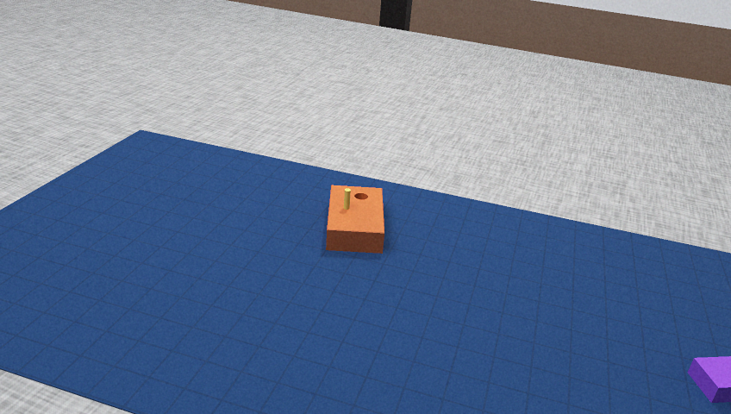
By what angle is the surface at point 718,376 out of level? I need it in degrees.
0°
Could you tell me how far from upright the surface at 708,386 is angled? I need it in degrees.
0°
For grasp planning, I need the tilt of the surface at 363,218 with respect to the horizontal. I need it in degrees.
0°
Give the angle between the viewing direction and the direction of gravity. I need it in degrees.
60°
